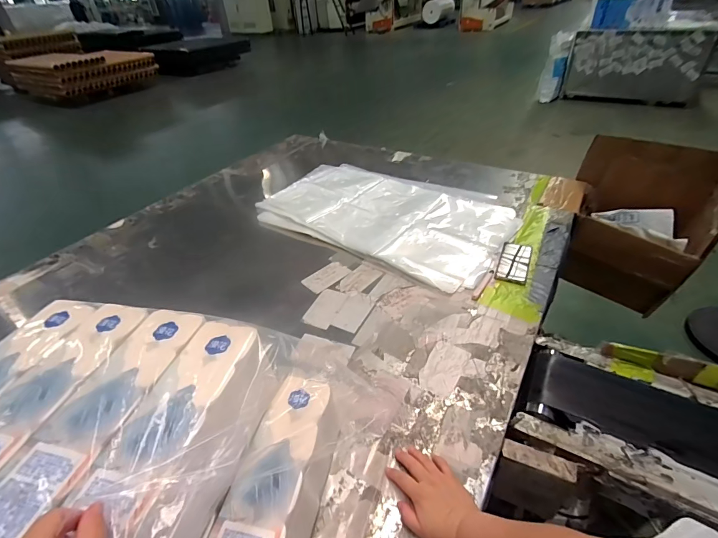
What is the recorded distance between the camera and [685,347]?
5.244 ft

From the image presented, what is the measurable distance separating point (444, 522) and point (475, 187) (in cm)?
111.3

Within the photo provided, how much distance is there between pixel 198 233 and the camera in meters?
1.193

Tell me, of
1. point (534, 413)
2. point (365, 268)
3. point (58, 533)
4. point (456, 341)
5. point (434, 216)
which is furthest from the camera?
point (434, 216)

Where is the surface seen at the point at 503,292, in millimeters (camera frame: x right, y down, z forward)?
(354, 57, 886)

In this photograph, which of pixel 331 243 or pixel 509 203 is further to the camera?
pixel 509 203

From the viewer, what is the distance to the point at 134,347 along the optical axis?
50.7cm

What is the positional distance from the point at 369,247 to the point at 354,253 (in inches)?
1.75

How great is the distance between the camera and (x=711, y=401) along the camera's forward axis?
2.163 feet

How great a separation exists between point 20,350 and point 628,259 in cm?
147.2

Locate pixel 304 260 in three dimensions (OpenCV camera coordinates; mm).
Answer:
(-159, -24, 1053)

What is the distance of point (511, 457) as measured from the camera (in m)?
0.611

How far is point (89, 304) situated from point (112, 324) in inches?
2.75

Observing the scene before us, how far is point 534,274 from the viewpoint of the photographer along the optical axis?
93.2 cm

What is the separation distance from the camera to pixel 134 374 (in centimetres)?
47.2

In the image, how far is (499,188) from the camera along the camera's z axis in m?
1.308

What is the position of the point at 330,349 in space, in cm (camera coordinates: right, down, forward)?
(-6.4, 17.8, 79.9)

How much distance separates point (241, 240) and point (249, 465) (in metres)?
0.789

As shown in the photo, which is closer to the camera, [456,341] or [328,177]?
[456,341]

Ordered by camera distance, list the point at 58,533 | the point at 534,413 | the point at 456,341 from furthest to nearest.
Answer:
the point at 456,341 → the point at 534,413 → the point at 58,533

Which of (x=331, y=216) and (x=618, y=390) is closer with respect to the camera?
(x=618, y=390)

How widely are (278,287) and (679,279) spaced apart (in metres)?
1.164

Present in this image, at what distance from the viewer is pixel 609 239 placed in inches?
45.49
